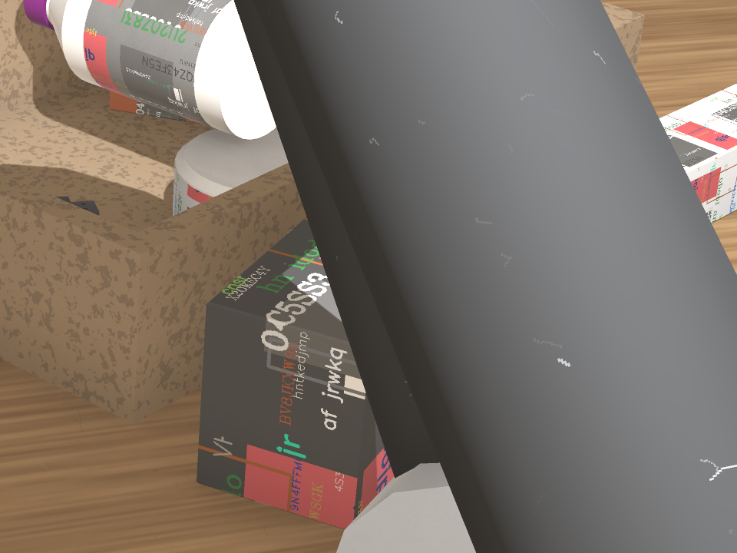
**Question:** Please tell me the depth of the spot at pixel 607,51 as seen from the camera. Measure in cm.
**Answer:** 47.0 cm

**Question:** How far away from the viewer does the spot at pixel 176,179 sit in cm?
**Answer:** 99.6 cm

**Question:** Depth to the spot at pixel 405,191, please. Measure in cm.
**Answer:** 45.4 cm

